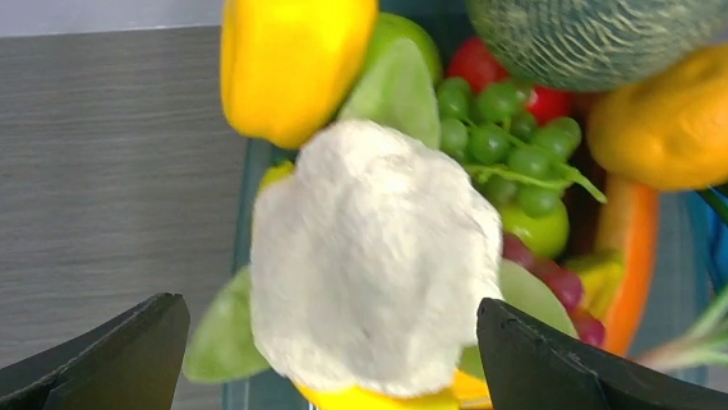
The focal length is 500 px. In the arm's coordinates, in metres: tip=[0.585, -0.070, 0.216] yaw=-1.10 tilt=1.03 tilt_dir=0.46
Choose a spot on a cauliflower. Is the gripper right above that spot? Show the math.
Cauliflower: at (373, 273)
Where the gripper would land: (330, 313)
Error right in the image ~ 0.015 m
Error up in the image ~ 0.014 m
Image right, in the arm's axes = (cos(yaw), sin(yaw)) = (cos(-1.10), sin(-1.10)) = (0.454, -0.891)
Image up, in the arm's axes = (-sin(yaw), cos(yaw)) = (0.891, 0.454)
Move = error right * image right + error up * image up = 0.015 * (0.454, -0.891) + 0.014 * (0.891, 0.454) = (0.019, -0.007) m
Goal = tip + move = (0.585, -0.070) + (0.019, -0.007) = (0.604, -0.077) m
Length of the move = sqrt(0.019**2 + (-0.007)**2) = 0.02025 m
Lined up (within 0.02 m)? 0.02025 >= 0.02, so no
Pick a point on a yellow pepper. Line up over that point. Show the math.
Yellow pepper: at (294, 35)
Where the gripper would land: (330, 313)
Error right in the image ~ -0.016 m
Error up in the image ~ 0.119 m
Image right, in the arm's axes = (cos(yaw), sin(yaw)) = (cos(-1.10), sin(-1.10)) = (0.454, -0.891)
Image up, in the arm's axes = (-sin(yaw), cos(yaw)) = (0.891, 0.454)
Move = error right * image right + error up * image up = -0.016 * (0.454, -0.891) + 0.119 * (0.891, 0.454) = (0.099, 0.068) m
Goal = tip + move = (0.585, -0.070) + (0.099, 0.068) = (0.684, -0.002) m
Length of the move = sqrt(0.099**2 + 0.068**2) = 0.120 m
Lined up before moving (within 0.02 m)? 0.120 >= 0.02, so no
